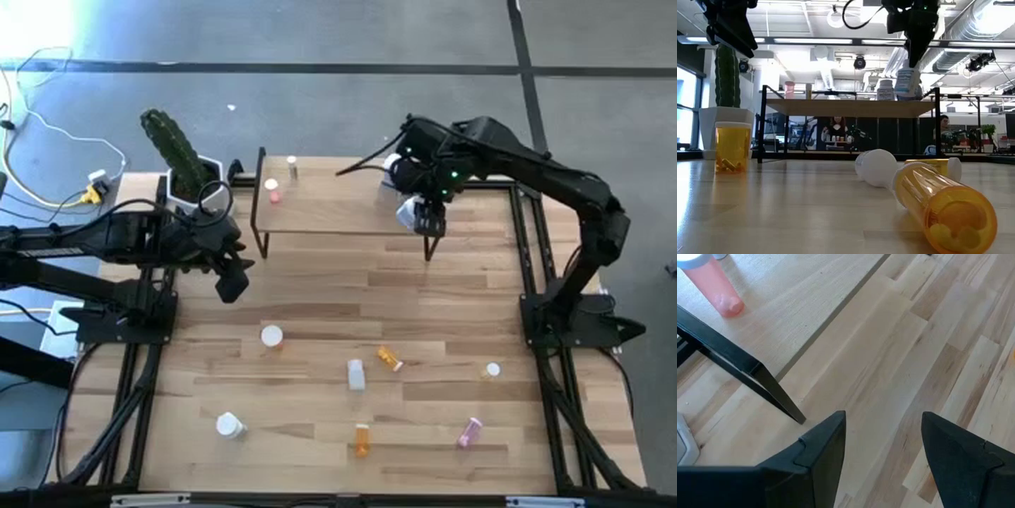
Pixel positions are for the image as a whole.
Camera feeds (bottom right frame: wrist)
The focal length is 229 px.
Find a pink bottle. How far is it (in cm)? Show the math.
Pixel: (708, 284)
Endpoints: (698, 288), (721, 267)
Size in pixels = √((721 − 698)² + (288 − 267)²) = 31 px
Physical size ≈ 2.4 cm
Distance from the camera = focal length × physical size / size in pixels = 229 × 2.4 / 31 = 17.7 cm
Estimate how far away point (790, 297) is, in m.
0.21
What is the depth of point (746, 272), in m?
0.22
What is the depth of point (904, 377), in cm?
35.4
